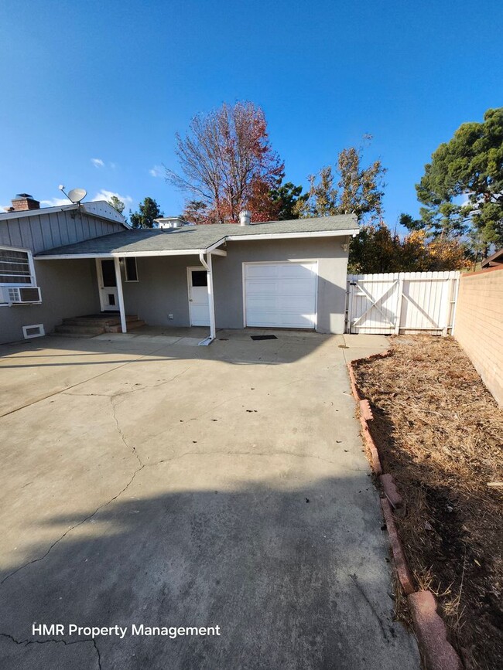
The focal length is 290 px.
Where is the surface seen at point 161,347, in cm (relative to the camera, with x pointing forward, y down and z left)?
(751, 32, 235)

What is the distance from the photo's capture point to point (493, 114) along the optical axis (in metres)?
17.8

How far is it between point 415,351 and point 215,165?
58.1ft

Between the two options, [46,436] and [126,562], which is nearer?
[126,562]

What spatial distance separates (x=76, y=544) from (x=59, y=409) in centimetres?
259

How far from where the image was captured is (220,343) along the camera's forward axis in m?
7.79

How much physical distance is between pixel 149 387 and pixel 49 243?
23.8 feet

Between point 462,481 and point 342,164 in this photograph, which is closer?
point 462,481

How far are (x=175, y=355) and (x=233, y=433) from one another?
383 centimetres

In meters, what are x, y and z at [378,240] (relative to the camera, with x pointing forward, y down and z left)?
(12.95, -4.24, -5.69)

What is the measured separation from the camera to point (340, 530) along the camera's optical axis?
6.59 feet

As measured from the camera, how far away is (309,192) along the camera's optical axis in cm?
1759

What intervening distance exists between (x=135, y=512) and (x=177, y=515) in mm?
336

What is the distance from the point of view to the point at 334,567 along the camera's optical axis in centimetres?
175

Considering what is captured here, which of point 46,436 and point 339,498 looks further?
point 46,436

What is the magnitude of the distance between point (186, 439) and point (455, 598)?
2.51m

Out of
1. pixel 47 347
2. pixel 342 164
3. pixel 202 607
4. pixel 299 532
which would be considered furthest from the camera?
pixel 342 164

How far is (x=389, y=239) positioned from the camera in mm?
12969

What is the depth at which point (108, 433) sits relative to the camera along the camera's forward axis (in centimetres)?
338

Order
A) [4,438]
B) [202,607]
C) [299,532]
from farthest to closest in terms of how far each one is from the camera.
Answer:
[4,438] → [299,532] → [202,607]

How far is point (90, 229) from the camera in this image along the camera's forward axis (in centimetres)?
1072

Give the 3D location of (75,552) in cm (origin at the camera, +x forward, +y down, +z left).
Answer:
(191, 144, 117)

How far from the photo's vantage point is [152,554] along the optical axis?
1.87 m
